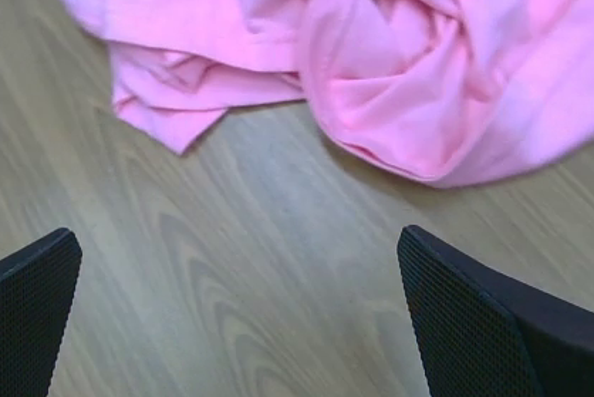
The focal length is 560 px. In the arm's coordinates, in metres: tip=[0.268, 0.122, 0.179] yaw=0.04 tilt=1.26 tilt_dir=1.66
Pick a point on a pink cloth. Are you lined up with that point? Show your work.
Pink cloth: pixel (462, 34)
Going straight down, the gripper lands at: (299, 318)
Gap right in the picture ≈ 0.102 m
Gap up in the picture ≈ 0.151 m
Picture right, in the arm's axes = (cos(yaw), sin(yaw)) = (cos(0.04), sin(0.04)) = (0.999, 0.040)
Picture up, in the arm's axes = (-sin(yaw), cos(yaw)) = (-0.040, 0.999)
Move = gap right · picture right + gap up · picture up = 0.102 · (0.999, 0.040) + 0.151 · (-0.040, 0.999) = (0.096, 0.155) m
Target = tip + move = (0.268, 0.122) + (0.096, 0.155) = (0.364, 0.277) m
Length of the move = √(0.096² + 0.155²) = 0.182 m
Lined up (within 0.02 m)? 0.182 ≥ 0.02, so no
